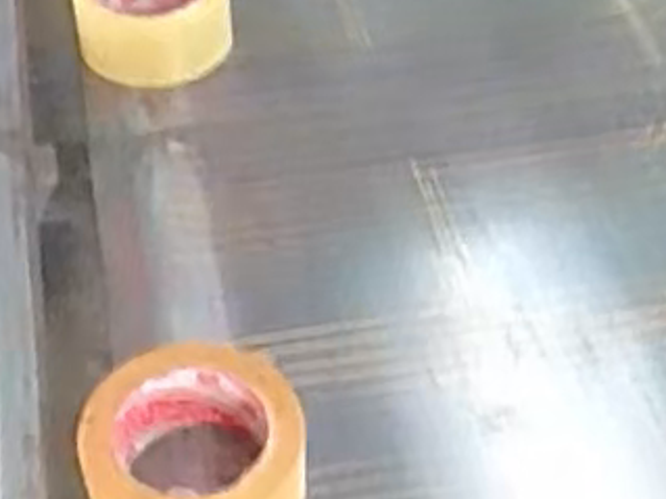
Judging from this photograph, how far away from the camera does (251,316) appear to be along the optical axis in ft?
2.46

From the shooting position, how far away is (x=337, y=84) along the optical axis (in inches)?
34.78

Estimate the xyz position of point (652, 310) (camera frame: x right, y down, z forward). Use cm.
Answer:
(17.9, 3.4, 73.6)

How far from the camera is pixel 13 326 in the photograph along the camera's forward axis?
75.3cm

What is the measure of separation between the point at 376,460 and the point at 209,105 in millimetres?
296

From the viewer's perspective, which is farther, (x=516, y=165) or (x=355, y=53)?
(x=355, y=53)

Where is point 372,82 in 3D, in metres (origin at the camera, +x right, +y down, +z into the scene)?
(0.027, -0.112, 0.883)

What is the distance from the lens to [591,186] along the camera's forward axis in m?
0.79

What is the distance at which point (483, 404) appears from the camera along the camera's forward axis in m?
0.70

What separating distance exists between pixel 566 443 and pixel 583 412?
22 millimetres

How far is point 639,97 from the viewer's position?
84.8 centimetres

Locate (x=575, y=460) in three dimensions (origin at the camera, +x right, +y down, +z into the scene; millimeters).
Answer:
(124, 108, 675)

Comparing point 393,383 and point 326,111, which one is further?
point 326,111

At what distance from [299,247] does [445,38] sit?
22.0 cm

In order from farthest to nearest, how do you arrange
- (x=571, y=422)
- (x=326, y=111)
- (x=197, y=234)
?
(x=326, y=111)
(x=197, y=234)
(x=571, y=422)

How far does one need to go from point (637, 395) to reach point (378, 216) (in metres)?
0.19

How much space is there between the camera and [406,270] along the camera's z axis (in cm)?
75.3

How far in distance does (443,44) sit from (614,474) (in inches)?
13.87

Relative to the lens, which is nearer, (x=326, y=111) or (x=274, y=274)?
(x=274, y=274)

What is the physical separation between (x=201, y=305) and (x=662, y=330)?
26.1 centimetres

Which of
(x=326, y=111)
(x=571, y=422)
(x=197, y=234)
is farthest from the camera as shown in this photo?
(x=326, y=111)

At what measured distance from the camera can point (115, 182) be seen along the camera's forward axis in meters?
0.82

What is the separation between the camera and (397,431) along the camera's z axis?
0.68 m
